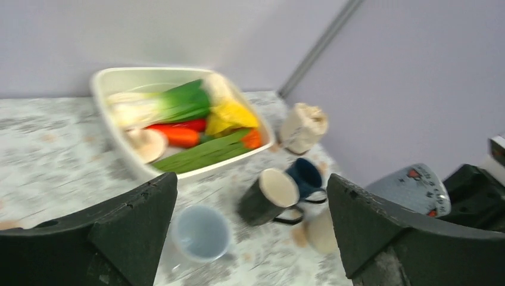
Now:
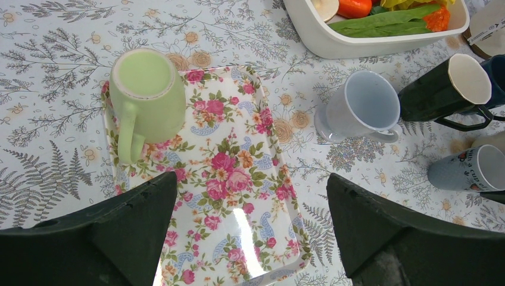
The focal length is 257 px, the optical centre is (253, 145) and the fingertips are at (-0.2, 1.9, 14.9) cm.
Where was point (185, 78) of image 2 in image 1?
out of view
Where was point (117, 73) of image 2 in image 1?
out of view
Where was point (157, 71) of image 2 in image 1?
out of view
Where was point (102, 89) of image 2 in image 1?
out of view
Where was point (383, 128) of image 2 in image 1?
[218, 256]
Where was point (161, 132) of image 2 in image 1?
out of view
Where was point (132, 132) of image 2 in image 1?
out of view
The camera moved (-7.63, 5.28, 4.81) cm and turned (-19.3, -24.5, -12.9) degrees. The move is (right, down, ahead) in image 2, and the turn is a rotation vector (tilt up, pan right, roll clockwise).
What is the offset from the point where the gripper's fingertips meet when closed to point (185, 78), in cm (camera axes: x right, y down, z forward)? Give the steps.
Match in image 1: out of view, so can't triangulate
Depth ≈ 35.9 cm
Right of the camera ≈ -9.6 cm
Down from the camera ≈ -9.5 cm
From the fingertips = (right, down, depth) − fingertips = (-9.6, -9.5, 35.9) − (-0.2, 1.9, 14.9) = (-9.4, -11.4, 21.0) cm
Would the fingertips close on that exact spot? no
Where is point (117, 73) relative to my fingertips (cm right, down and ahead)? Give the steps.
Match in image 1: out of view, so can't triangulate
Depth ≈ 23.6 cm
Right of the camera ≈ -12.7 cm
Down from the camera ≈ -6.7 cm
From the fingertips = (right, down, depth) − fingertips = (-12.7, -6.7, 23.6) − (-0.2, 1.9, 14.9) = (-12.5, -8.6, 8.7) cm
Would the fingertips close on that exact spot? no
